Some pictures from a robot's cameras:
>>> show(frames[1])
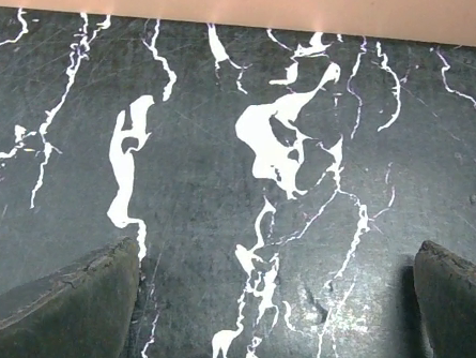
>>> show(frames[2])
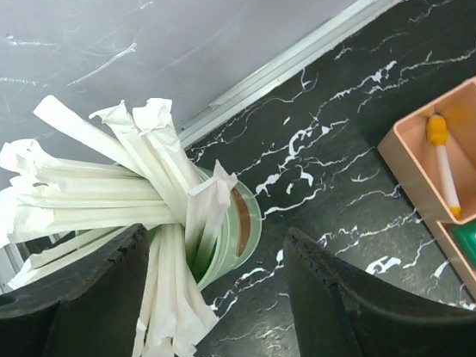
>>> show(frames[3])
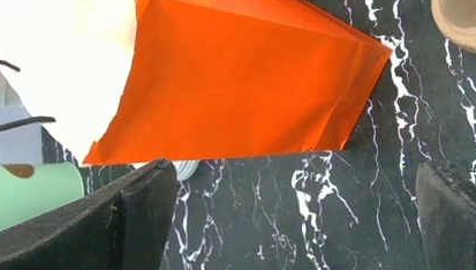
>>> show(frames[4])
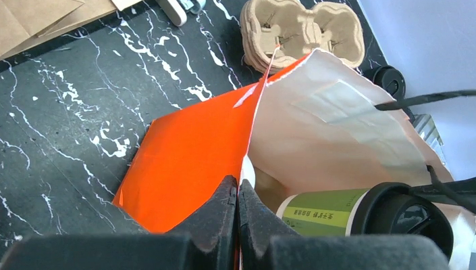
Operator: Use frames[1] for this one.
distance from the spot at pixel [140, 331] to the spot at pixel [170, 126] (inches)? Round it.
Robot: approx. 3 in
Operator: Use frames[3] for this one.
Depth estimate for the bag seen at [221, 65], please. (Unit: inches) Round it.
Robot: approx. 13 in
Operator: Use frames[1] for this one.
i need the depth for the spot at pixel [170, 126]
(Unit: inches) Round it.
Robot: approx. 7 in
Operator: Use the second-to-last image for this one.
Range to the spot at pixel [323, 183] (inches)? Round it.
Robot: approx. 20 in
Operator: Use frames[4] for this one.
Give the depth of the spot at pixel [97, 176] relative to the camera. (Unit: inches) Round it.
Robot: approx. 13 in
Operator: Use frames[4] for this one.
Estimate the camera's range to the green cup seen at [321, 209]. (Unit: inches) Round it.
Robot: approx. 9 in
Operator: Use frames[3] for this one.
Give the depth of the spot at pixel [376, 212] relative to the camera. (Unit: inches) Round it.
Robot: approx. 18 in
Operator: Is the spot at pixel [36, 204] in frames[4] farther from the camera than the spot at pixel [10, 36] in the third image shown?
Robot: no
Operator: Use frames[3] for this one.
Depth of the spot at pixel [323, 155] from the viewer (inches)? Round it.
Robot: approx. 20 in
